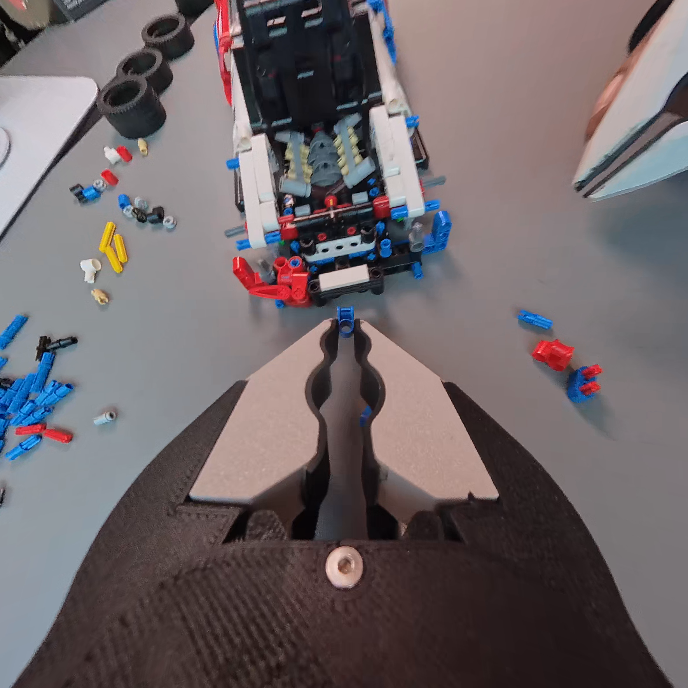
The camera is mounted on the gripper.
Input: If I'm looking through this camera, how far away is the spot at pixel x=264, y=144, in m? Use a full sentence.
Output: The camera is separated from the spot at pixel x=264, y=144 by 0.17m.
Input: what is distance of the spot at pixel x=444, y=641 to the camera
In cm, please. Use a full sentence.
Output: The range from the camera to the spot at pixel x=444, y=641 is 4cm.
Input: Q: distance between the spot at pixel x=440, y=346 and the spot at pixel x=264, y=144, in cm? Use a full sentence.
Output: The 3D distance between the spot at pixel x=440, y=346 and the spot at pixel x=264, y=144 comes to 14cm.
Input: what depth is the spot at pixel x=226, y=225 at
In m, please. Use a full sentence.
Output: The distance between the lens and the spot at pixel x=226, y=225 is 0.21m.
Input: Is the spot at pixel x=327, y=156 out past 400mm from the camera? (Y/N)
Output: N
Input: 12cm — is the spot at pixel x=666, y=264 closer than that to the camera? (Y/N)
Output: N
